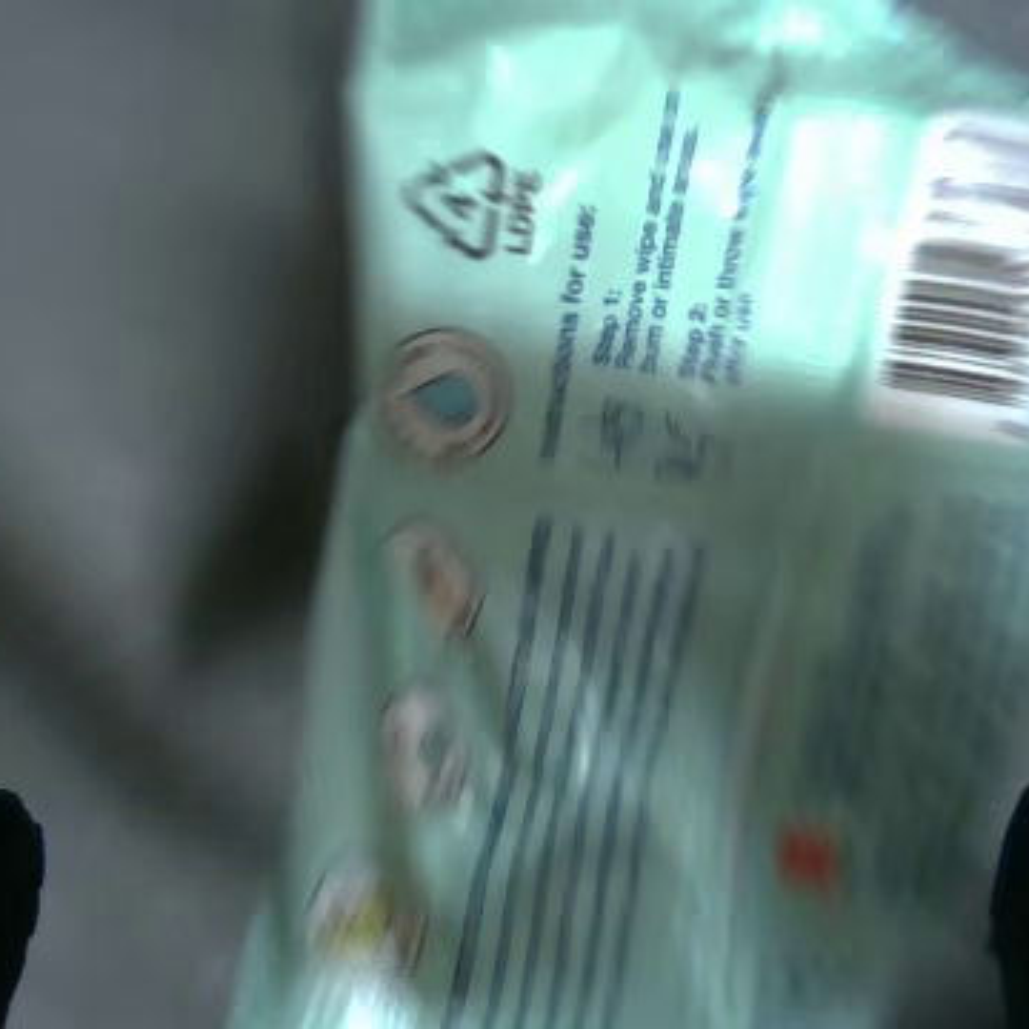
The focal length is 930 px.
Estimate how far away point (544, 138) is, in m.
0.08
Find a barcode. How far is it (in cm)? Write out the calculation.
Location: (964, 358)
Edge pixels: (951, 430), (1017, 120)
Apparent span = √((1017 − 951)² + (430 − 120)²) = 317 px
Real span ≈ 2.8 cm
Distance = focal length × real span / apparent span = 930 × 2.8 / 317 = 8.2 cm
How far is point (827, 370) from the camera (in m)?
0.08
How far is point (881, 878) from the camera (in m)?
0.09
